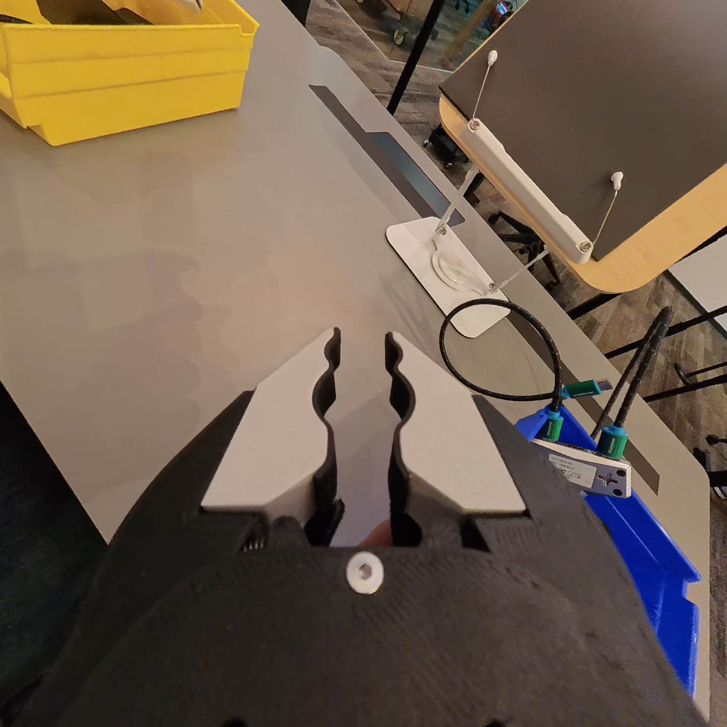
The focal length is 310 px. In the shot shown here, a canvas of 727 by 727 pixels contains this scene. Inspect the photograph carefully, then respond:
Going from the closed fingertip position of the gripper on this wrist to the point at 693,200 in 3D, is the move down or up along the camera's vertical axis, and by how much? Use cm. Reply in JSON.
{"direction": "up", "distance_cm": 16.5}

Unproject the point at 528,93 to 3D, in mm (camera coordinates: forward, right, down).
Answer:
(357, 193, -316)

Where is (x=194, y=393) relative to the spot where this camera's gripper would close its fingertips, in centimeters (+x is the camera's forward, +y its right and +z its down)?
(12.0, -15.2, 4.1)

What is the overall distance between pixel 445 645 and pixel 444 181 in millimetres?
771

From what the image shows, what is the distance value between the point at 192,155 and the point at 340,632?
1.672ft

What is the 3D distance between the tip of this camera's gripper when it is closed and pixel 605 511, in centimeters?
36.1

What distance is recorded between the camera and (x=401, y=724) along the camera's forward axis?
1.43 inches

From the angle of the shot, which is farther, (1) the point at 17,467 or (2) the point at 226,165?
(2) the point at 226,165

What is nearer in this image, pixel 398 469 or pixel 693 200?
pixel 398 469

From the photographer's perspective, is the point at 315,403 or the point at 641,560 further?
the point at 641,560

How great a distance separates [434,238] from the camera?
53.3 cm

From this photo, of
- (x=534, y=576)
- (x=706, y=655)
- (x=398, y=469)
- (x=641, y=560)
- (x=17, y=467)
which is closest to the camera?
(x=534, y=576)

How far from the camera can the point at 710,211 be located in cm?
33.4

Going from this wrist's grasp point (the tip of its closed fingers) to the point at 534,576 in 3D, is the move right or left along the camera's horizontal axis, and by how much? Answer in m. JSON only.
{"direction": "right", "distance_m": 0.028}

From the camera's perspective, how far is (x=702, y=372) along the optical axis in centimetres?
273.0

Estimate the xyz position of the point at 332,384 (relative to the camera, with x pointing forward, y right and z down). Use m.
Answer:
(0.105, -0.011, 0.007)

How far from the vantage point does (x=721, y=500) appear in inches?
76.63

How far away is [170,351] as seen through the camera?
279 mm

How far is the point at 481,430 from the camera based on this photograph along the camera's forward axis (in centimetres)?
8.2

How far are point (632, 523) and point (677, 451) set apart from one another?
422mm

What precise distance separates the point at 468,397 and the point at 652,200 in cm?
43.0

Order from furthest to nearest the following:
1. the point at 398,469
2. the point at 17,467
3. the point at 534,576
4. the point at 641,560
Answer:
the point at 641,560 → the point at 17,467 → the point at 398,469 → the point at 534,576

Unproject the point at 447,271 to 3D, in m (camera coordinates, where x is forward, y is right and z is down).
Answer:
(0.500, 0.138, -0.151)

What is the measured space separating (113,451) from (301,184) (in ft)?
1.37

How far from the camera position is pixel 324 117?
1.860 ft

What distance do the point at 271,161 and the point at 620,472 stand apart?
577 millimetres

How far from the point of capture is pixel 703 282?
330.9 centimetres
